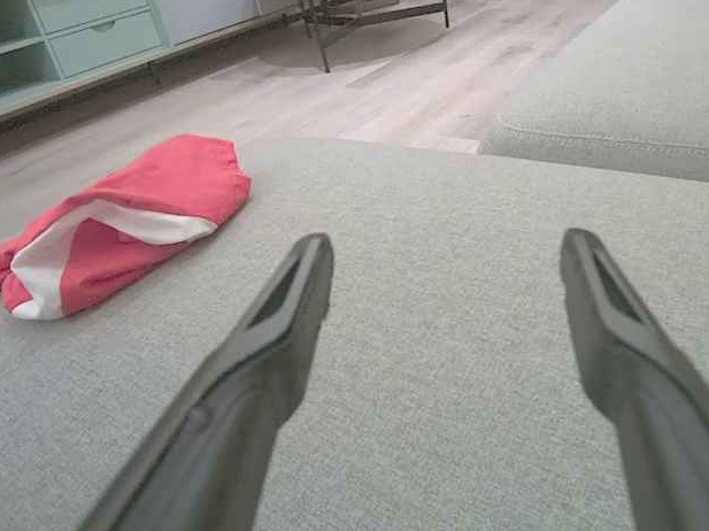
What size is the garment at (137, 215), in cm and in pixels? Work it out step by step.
True span ≈ 20.7 cm
Edges: (3, 300), (235, 155)
Apparent span = sqrt((235 - 3)^2 + (300 - 155)^2) = 274 px
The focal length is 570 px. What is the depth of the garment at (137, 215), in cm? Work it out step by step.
Distance from the camera = focal length * true span / apparent span = 570 * 20.7 / 274 = 43.1 cm
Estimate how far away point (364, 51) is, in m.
2.44
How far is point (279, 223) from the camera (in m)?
0.45
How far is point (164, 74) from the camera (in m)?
2.56
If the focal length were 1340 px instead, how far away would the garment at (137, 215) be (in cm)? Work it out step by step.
Distance from the camera = focal length * true span / apparent span = 1340 * 20.7 / 274 = 101.2 cm
